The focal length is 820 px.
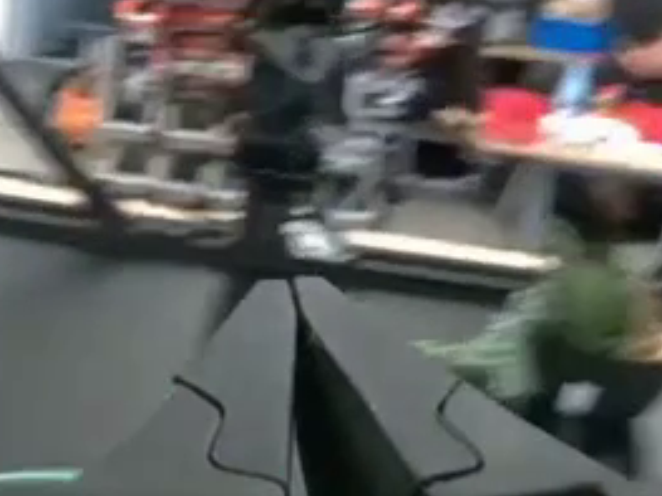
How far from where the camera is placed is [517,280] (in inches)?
32.14

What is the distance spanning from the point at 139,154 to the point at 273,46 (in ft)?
6.181

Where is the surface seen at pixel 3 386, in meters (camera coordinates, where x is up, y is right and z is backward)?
(-0.085, -0.201, -0.483)

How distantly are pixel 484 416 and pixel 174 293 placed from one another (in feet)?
2.020

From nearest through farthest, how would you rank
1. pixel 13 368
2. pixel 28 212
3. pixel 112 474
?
pixel 112 474, pixel 13 368, pixel 28 212

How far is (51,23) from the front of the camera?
14.322 feet

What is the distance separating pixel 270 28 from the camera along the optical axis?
22.64 inches

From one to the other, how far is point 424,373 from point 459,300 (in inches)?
27.58

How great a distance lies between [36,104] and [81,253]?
0.148m

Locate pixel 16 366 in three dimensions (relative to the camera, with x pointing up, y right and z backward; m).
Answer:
(-0.077, -0.203, -0.508)

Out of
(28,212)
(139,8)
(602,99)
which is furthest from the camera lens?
(602,99)

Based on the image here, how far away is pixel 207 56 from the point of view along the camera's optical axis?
228.4cm

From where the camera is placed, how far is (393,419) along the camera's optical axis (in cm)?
7.0

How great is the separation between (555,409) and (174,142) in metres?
1.869

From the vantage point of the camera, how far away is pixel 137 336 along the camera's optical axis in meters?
0.582

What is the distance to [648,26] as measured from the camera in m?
4.056

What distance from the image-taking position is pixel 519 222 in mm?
2952

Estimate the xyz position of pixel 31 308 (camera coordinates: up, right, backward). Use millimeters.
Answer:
(-46, -226, -592)

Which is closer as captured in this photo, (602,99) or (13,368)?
(13,368)

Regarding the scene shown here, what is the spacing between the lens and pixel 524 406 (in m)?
0.594

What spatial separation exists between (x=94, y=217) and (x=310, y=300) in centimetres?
68.8

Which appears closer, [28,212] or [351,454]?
[351,454]
